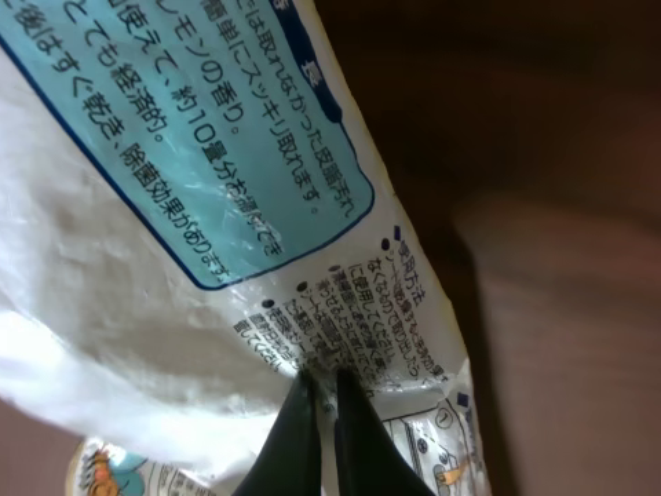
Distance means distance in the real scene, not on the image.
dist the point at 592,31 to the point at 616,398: 88 millimeters
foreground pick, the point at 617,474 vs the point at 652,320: the point at 652,320
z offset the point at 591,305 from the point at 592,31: 24 millimeters
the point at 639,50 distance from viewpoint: 81 millimeters
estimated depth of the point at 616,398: 115 millimeters
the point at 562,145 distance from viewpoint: 90 millimeters
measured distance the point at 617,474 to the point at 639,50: 111 millimeters
